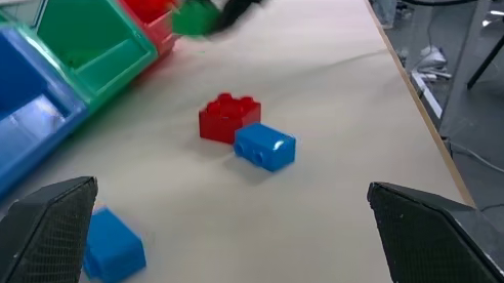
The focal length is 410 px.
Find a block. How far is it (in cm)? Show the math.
Pixel: (260, 145)
Edges: (236, 135), (294, 159)
Size in pixels = sqrt((294 - 236)^2 + (159 - 135)^2) = 63 px
Actual size: about 3.8 cm
Distance = focal length * actual size / size in pixels = 410 * 3.8 / 63 = 24.7 cm
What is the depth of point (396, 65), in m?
0.367
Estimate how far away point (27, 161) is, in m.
0.212
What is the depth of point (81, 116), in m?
0.254
